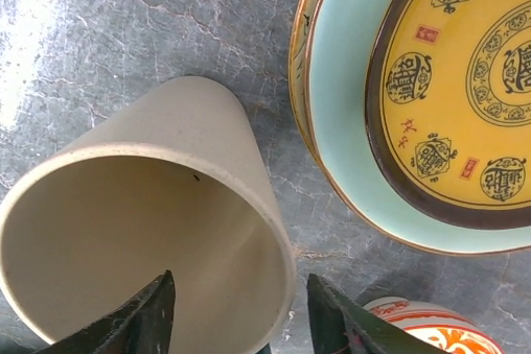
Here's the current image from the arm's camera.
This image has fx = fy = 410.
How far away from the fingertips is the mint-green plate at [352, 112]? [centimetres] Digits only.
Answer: 9.7
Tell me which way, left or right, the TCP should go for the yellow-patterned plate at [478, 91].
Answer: right
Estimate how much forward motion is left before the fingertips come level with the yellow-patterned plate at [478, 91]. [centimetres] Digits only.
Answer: 8.9
